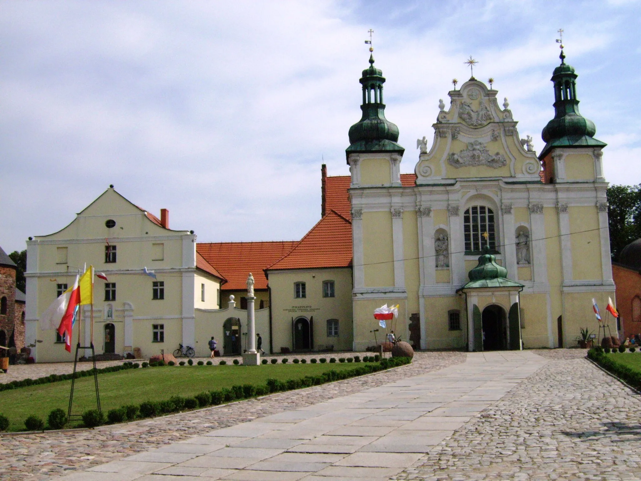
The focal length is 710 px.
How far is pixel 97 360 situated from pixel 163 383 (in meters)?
23.2

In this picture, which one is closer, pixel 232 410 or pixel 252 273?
pixel 232 410

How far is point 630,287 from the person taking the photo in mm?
55938

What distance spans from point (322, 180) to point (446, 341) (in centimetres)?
2385

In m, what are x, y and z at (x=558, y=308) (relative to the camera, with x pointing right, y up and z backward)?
(14.67, -4.20, -43.56)

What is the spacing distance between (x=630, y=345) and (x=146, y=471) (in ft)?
137

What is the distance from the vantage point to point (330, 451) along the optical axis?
10570 millimetres

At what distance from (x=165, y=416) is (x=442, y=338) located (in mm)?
30554

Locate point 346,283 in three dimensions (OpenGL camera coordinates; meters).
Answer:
(1.72, -2.87, -47.16)

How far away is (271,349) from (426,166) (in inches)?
612

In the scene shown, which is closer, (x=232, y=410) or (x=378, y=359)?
(x=232, y=410)

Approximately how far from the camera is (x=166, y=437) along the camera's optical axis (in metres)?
12.1

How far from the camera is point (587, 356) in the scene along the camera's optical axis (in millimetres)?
30953

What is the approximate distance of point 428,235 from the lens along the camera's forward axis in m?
44.1

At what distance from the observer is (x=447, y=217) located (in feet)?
146

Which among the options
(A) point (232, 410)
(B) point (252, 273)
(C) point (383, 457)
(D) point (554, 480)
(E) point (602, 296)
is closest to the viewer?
(D) point (554, 480)

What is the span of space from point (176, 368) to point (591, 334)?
25892 millimetres

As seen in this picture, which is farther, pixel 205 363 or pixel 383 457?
pixel 205 363

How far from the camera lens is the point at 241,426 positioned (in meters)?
13.3

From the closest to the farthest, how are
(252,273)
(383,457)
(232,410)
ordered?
(383,457) → (232,410) → (252,273)

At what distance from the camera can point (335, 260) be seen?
47.5m

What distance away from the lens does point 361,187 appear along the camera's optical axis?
44281mm

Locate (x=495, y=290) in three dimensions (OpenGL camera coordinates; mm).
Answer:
(10101, -2875, -40688)
